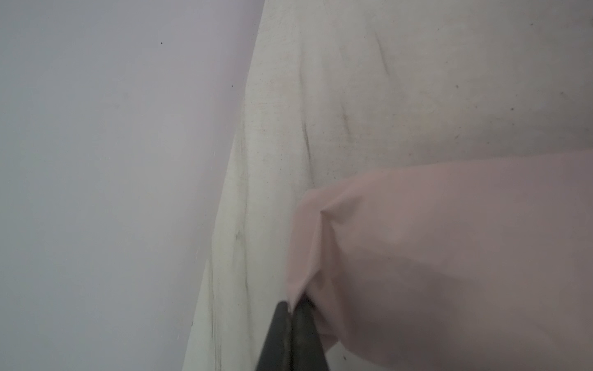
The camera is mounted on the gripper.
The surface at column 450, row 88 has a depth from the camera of 12.7 centimeters.
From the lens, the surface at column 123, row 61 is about 24.0 centimeters away.
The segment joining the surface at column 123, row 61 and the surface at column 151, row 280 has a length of 20.0 centimeters.
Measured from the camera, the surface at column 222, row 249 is 27.4 centimeters away.
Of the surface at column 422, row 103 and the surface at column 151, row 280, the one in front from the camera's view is the surface at column 422, row 103.
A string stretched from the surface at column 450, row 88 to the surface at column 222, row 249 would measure 22.8 centimeters.
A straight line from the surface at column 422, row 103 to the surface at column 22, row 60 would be 28.4 centimeters long.
